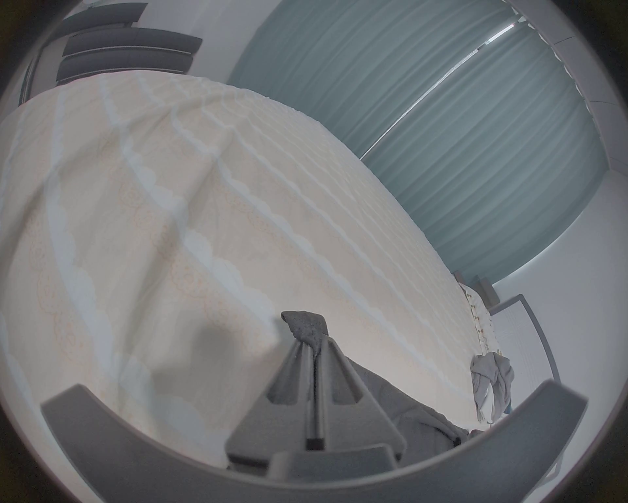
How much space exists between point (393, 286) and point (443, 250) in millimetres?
1416

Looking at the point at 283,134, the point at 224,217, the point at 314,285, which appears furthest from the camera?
the point at 283,134

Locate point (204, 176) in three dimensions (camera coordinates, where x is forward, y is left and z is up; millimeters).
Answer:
(127, 96, 66)

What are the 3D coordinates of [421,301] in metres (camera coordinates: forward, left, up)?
(0.295, -0.213, -0.100)

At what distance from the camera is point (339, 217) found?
250 millimetres

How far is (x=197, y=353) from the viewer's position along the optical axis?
6.7 cm

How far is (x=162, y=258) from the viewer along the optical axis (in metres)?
0.077

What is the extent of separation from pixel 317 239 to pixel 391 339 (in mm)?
142

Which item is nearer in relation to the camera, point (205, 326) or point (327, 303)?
point (205, 326)

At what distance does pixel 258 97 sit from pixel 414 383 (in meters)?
0.785

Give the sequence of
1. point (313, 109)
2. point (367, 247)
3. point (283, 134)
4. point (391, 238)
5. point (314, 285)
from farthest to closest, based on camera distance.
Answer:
point (313, 109) > point (391, 238) > point (283, 134) > point (367, 247) > point (314, 285)

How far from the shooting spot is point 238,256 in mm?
113

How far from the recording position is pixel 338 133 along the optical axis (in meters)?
1.137

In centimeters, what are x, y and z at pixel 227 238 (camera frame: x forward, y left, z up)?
(11.5, 6.2, 0.9)

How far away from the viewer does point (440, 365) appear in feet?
0.704

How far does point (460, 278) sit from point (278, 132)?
66.93 inches

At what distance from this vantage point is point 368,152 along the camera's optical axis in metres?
1.140

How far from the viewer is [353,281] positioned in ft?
0.604

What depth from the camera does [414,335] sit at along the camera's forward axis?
0.207 meters

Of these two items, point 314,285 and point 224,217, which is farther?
point 314,285

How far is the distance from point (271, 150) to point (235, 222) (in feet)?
0.577

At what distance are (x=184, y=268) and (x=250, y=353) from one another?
0.205ft
